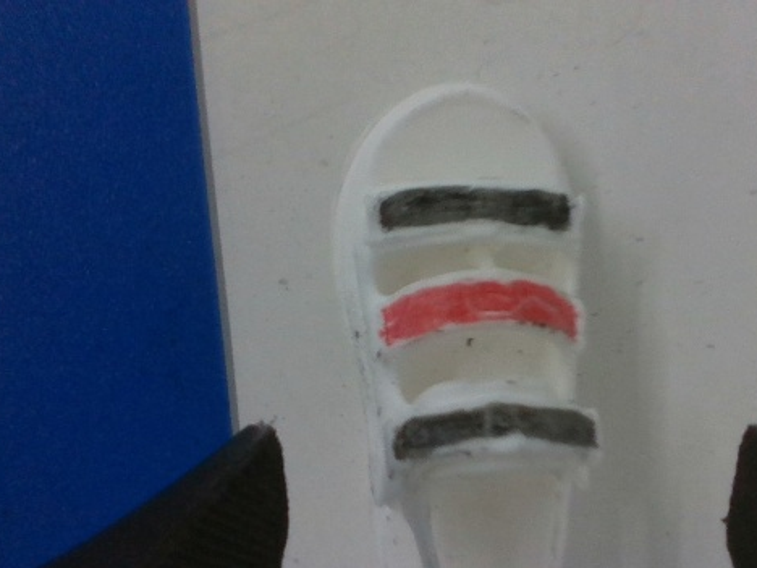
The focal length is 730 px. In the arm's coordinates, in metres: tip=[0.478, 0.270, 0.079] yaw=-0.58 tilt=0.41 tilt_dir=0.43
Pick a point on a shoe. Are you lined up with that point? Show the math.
Shoe: pixel (468, 316)
Spot straight below the gripper: (472, 459)
Offset right in the picture ≈ 0.001 m
Offset up in the picture ≈ 0.028 m
Picture right, in the arm's axes = (cos(yaw), sin(yaw)) = (cos(-0.58), sin(-0.58)) = (0.836, -0.548)
Picture up, in the arm's axes = (-sin(yaw), cos(yaw)) = (0.548, 0.836)
Move = offset right × picture right + offset up × picture up = 0.001 × (0.836, -0.548) + 0.028 × (0.548, 0.836) = (0.016, 0.023) m
New position = tip + move = (0.478, 0.270) + (0.016, 0.023) = (0.494, 0.293) m
Distance to move = √(0.016² + 0.023²) = 0.028 m
Lined up (within 0.02 m)? 0.028 ≥ 0.02, so no
